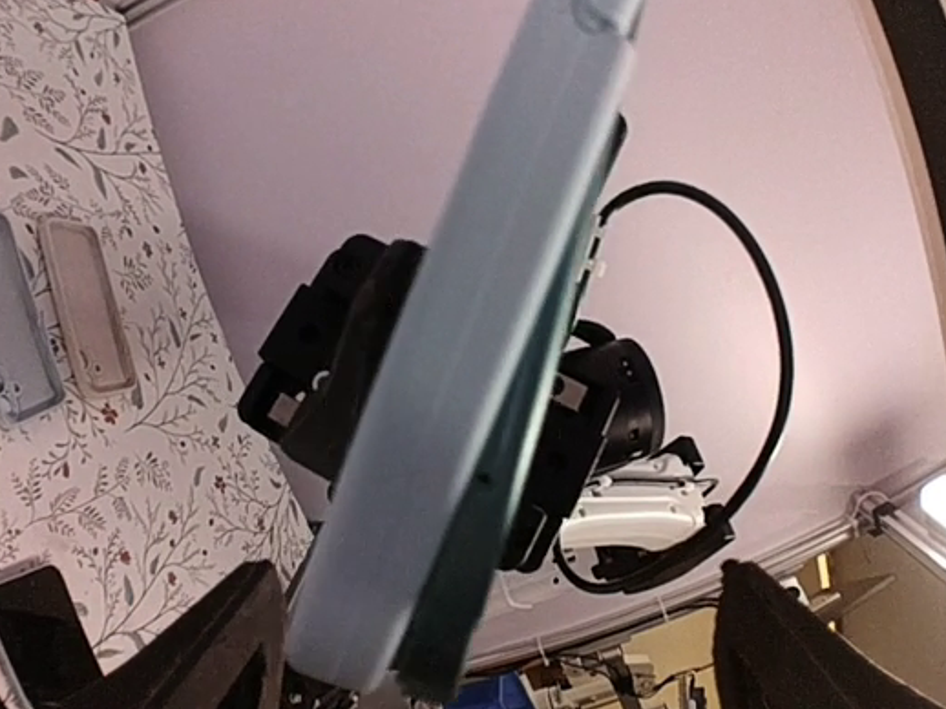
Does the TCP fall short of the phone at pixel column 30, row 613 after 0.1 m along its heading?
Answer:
No
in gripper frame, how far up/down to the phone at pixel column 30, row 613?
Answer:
Down: 19.7 cm
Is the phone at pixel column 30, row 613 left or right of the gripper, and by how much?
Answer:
Left: 27.3 cm
